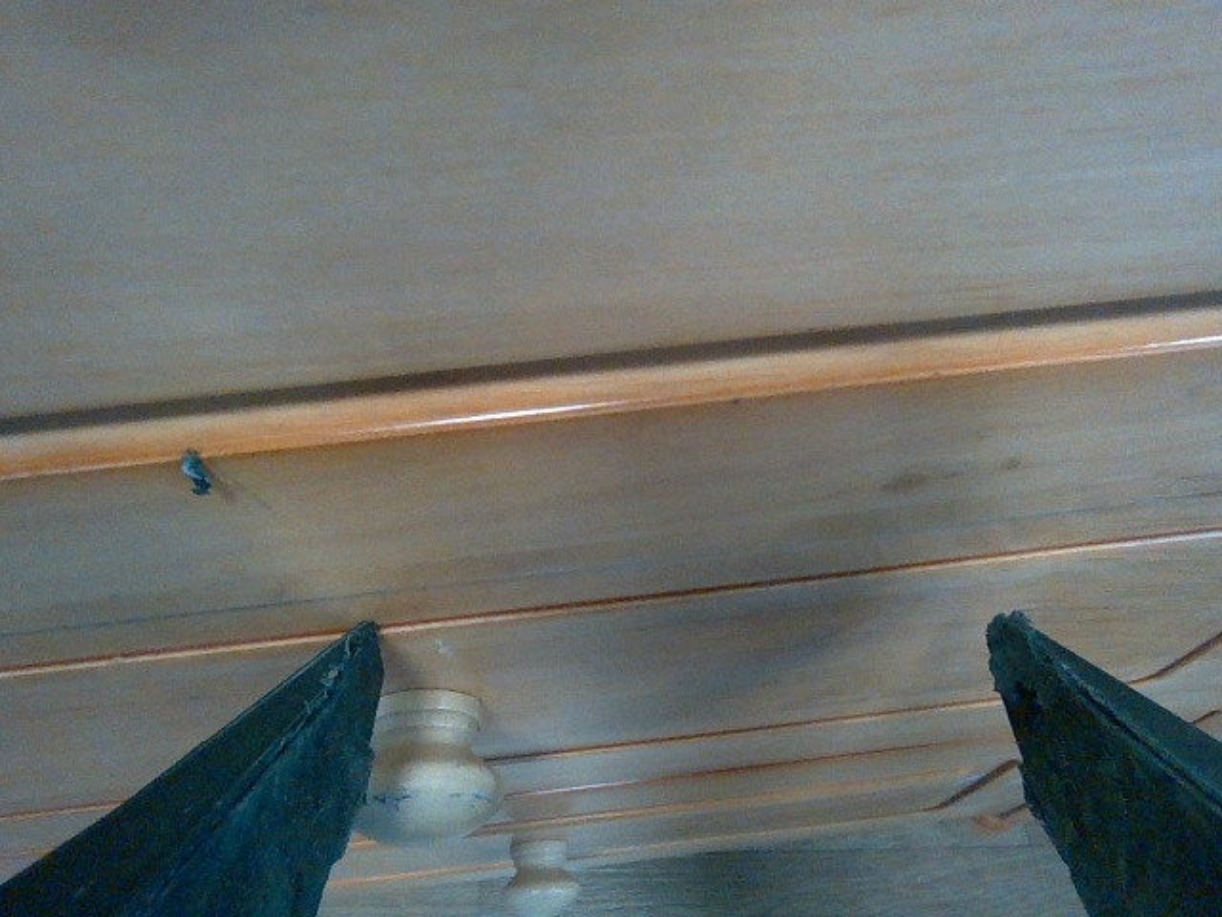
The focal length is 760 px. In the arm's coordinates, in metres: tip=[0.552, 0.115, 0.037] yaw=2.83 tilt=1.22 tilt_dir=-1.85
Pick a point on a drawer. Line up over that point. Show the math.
Drawer: at (764, 652)
Going straight down, the gripper lands at: (671, 638)
Offset right in the image ≈ 0.014 m
Offset up in the image ≈ 0.006 m
Image right, in the arm's axes = (cos(yaw), sin(yaw)) = (cos(2.83), sin(2.83)) = (-0.952, 0.307)
Image up, in the arm's axes = (-sin(yaw), cos(yaw)) = (-0.307, -0.952)
Move = offset right × image right + offset up × image up = 0.014 × (-0.952, 0.307) + 0.006 × (-0.307, -0.952) = (-0.015, -0.001) m
Goal = tip + move = (0.552, 0.115) + (-0.015, -0.001) = (0.537, 0.114) m
Length of the move = √((-0.015)² + (-0.001)²) = 0.015 m
Lined up before moving (within 0.02 m)? 0.015 < 0.02, so yes
